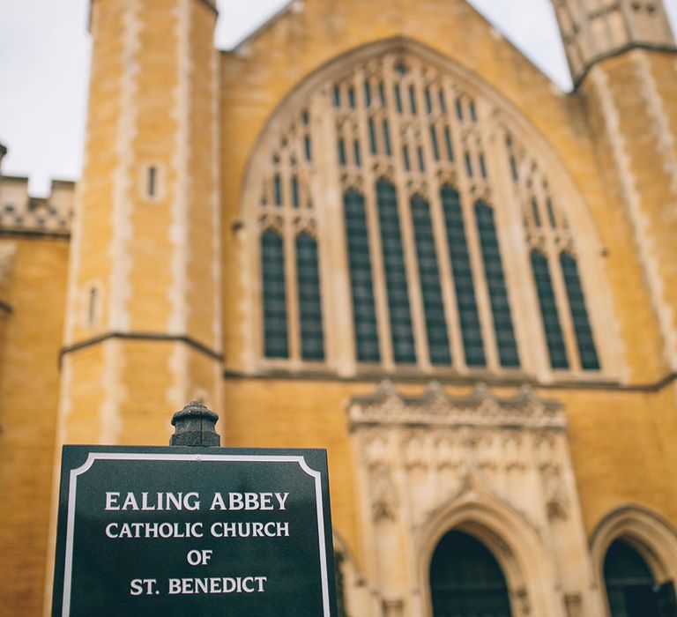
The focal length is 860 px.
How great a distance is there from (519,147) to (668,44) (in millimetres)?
3549

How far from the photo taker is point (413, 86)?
53.9 feet

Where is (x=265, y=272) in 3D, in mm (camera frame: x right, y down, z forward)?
(-1163, -571, 13797)

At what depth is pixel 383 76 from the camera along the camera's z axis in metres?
16.4

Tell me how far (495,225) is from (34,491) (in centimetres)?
881

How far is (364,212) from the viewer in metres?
14.8

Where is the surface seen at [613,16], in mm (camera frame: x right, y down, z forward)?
(5389, -5717, 16875)

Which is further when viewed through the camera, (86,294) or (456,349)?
(456,349)

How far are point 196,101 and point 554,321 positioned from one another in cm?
696

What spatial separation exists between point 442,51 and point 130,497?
15.2 metres

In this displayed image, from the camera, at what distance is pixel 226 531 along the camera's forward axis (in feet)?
9.04

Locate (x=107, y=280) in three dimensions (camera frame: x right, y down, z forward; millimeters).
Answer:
(-3135, -376, 11688)

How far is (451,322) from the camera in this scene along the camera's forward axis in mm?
14078

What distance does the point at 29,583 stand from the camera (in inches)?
430

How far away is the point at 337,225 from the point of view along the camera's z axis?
47.1ft

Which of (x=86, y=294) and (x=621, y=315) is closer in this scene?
(x=86, y=294)

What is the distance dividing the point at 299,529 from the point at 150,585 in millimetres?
502

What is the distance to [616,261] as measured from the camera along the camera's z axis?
15.3 meters

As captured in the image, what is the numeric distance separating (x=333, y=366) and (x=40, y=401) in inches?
168

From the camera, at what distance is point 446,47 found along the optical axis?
1675 cm

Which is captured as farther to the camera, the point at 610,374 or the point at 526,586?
the point at 610,374
